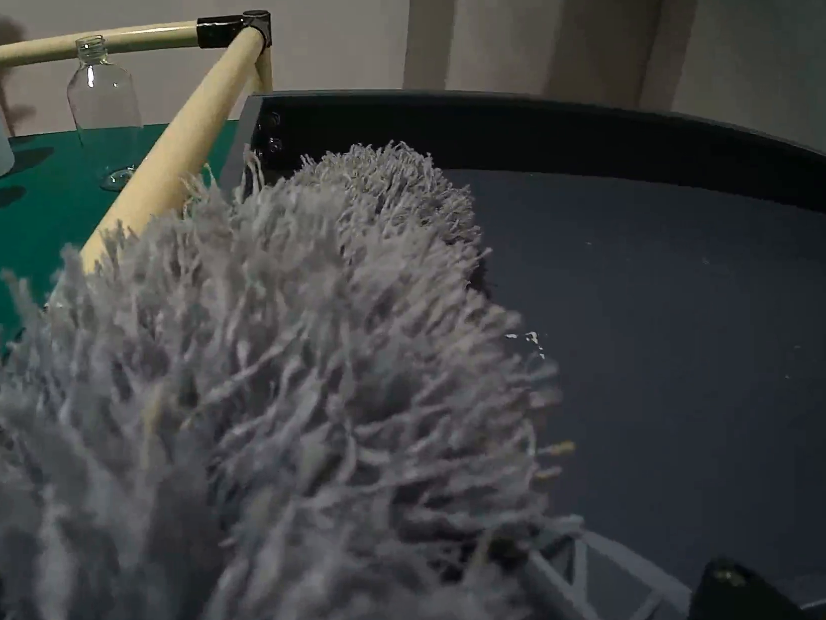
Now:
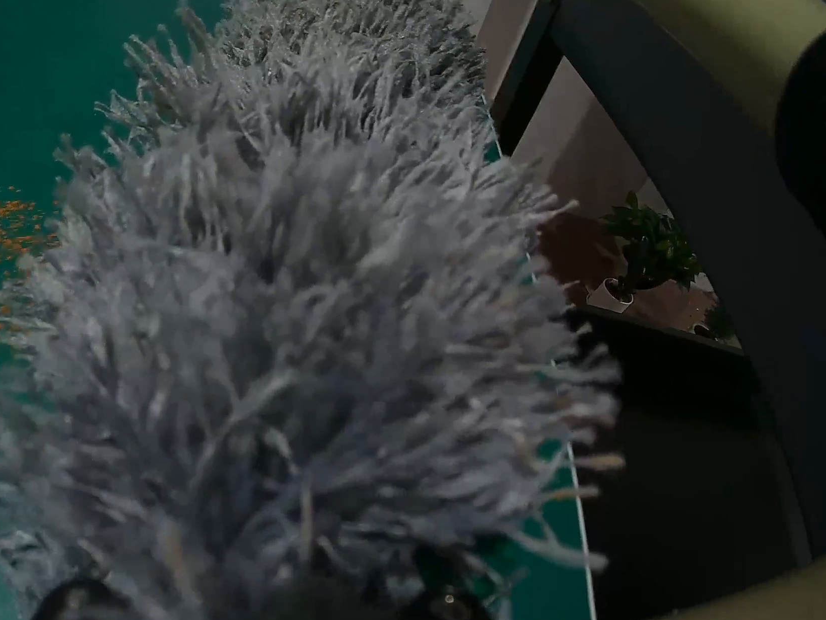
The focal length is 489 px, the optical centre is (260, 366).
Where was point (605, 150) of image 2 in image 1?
hidden
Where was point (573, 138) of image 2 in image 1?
hidden
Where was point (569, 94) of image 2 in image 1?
hidden
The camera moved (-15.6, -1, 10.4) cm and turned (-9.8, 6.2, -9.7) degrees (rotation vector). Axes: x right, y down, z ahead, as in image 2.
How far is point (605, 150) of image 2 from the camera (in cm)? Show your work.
Same point in image 1: hidden, so can't triangulate
Depth ≈ 147.4 cm
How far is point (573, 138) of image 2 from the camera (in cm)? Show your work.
Same point in image 1: hidden, so can't triangulate
Depth ≈ 147.0 cm
